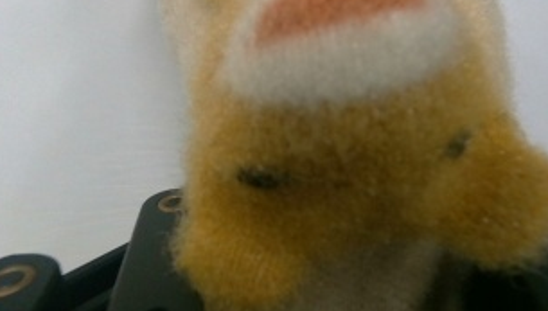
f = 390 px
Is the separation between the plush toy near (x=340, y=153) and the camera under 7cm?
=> Yep.
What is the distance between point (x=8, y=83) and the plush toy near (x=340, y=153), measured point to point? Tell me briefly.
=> Somewhere around 13.5cm.
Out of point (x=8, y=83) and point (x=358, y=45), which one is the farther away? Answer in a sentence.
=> Point (x=8, y=83) is further away.
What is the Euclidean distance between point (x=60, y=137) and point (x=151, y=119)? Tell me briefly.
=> ~3.0cm
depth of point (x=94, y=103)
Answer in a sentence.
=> Its depth is about 13.8cm.
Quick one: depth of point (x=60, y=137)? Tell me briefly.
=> Around 13.5cm.
